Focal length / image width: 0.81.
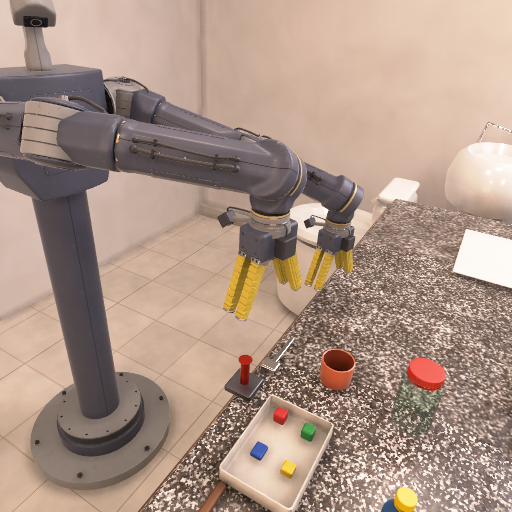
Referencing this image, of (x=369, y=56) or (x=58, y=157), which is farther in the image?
(x=369, y=56)

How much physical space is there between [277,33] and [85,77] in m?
2.041

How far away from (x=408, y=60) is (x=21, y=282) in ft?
8.399

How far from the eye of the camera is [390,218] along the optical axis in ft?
5.355

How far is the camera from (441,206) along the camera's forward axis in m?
2.685

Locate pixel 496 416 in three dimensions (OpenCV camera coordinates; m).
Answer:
(0.469, 0.313, 0.816)

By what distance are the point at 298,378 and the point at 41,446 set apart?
4.129 ft

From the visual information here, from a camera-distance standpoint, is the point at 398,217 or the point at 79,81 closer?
the point at 79,81

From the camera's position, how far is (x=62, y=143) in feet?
2.020

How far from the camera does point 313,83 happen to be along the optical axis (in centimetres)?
277.5

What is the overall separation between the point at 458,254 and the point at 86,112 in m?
1.194

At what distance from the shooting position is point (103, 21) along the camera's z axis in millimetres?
2325

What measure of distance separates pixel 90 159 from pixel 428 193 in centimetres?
249.2

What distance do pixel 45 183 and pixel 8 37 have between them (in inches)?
51.73

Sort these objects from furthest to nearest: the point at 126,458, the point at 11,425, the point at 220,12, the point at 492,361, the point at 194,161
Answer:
the point at 220,12
the point at 11,425
the point at 126,458
the point at 492,361
the point at 194,161

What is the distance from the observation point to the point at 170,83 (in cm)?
291.8

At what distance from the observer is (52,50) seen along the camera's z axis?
2120 mm

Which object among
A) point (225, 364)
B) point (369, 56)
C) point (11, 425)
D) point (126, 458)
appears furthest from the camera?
point (369, 56)

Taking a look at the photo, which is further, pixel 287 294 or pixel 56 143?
pixel 287 294

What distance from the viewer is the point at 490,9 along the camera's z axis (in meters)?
2.163

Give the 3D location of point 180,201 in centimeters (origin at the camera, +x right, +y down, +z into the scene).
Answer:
(-61.5, -44.4, 340.2)

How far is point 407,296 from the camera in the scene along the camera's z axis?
1164 millimetres

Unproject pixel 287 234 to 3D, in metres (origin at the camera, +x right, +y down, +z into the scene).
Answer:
(0.050, -0.034, 0.660)
